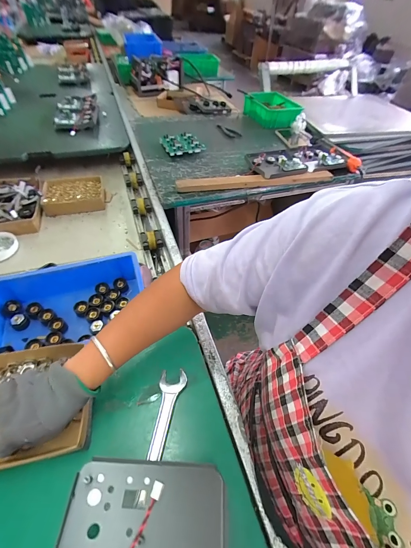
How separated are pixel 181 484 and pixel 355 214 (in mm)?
315

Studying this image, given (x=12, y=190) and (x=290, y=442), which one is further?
(x=12, y=190)

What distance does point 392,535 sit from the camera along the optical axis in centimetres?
17.1

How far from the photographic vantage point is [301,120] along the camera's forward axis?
103.3 centimetres

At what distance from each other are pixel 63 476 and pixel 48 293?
36.1 centimetres

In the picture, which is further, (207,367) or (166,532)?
(207,367)

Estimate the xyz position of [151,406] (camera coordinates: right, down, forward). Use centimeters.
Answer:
(-7.8, 19.3, 37.2)

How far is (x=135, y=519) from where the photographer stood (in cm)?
25.3

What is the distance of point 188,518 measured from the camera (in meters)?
0.260

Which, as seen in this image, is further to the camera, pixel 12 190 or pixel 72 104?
pixel 72 104

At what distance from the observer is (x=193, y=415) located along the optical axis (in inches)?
14.44

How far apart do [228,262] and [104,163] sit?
861 millimetres

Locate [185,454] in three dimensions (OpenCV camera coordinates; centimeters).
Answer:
(-2.6, 24.0, 33.9)

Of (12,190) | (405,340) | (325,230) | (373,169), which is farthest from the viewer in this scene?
(373,169)

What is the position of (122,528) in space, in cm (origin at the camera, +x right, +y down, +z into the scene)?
(-8.1, 24.7, 24.7)

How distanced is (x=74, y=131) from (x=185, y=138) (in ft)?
1.300

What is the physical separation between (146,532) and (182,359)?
8.03 inches

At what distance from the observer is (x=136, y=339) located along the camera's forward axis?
33.4 centimetres

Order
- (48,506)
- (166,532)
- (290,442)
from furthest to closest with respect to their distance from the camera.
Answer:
(48,506) → (166,532) → (290,442)

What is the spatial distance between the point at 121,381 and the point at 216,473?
18.3 cm

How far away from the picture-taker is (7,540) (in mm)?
278

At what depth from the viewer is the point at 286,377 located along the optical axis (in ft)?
0.786

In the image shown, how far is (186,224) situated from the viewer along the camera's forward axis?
815mm
